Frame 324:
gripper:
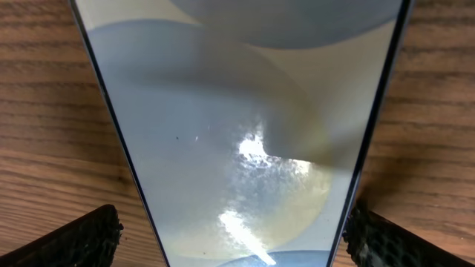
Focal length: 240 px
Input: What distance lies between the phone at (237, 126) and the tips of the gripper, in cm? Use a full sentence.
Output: The gap from the gripper tips to the phone at (237, 126) is around 4.2 cm.
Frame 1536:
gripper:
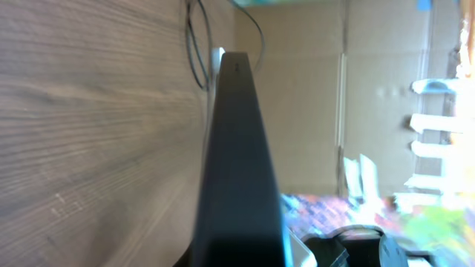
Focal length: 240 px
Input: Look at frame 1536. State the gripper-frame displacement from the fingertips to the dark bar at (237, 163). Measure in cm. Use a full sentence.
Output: Relative to the jaws and in their own frame, the dark bar at (237, 163) is 0.1 cm right, 4.0 cm up and 2.2 cm back.
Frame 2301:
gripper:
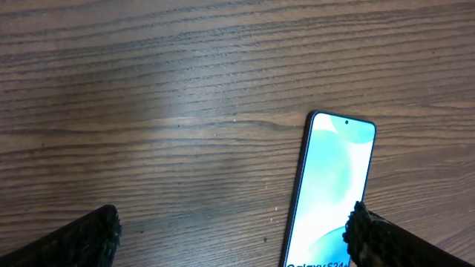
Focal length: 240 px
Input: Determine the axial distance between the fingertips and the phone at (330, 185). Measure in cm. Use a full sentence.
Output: The remaining forward travel before the fingers are even with the phone at (330, 185) is 10.7 cm.
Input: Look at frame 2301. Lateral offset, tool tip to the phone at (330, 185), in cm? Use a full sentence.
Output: The lateral offset of the phone at (330, 185) from the gripper fingertips is 8.5 cm right.
